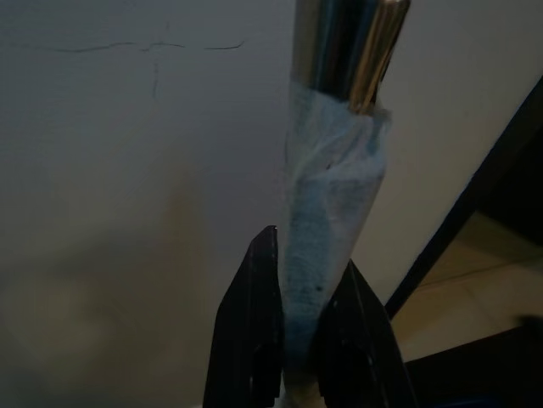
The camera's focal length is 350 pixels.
**In three-dimensional space, how far apart are the point located at (327, 246) and the surface at (254, 280)?**
~2.1cm

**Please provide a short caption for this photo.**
Gripper and a partly wrapped, shiny item in dim light

**I'm checking: the surface at (317, 181) further than 10cm from the camera? True or false?**
false

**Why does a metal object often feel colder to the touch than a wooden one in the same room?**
Metal conducts heat away from the skin more quickly than wood does.

**The point located at (327, 246) — depth?**
~5.9cm

**Find out if the surface at (351, 302) is farther than 3cm from the camera
True or false?**
true

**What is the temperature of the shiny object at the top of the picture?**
Cannot be determined from the photo

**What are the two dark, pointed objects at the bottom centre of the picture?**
The gripper's fingers

